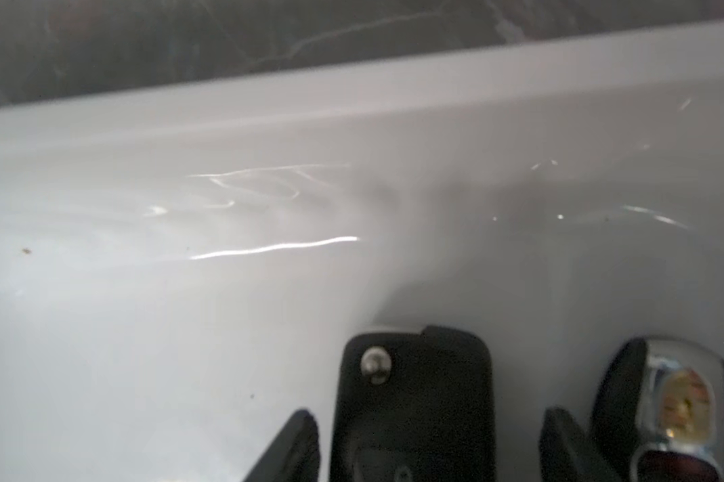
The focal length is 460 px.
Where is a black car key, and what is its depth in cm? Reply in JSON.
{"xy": [412, 455], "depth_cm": 8.7}
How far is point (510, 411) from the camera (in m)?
0.105
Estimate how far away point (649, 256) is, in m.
0.107
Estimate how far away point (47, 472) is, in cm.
11.3
